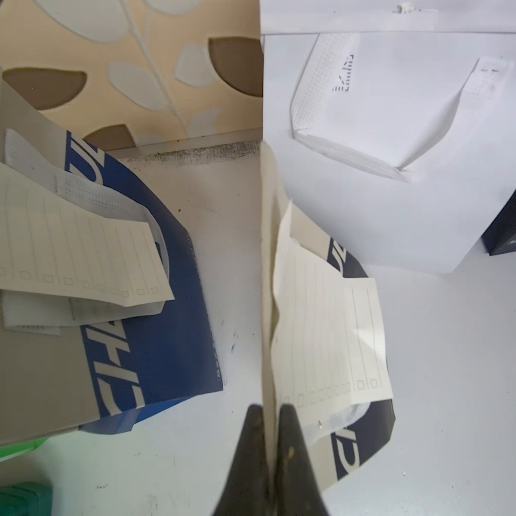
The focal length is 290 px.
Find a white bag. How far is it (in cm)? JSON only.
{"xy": [406, 121], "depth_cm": 23.4}
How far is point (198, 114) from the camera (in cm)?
40.9
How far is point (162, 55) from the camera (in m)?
0.331
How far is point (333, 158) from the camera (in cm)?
26.1
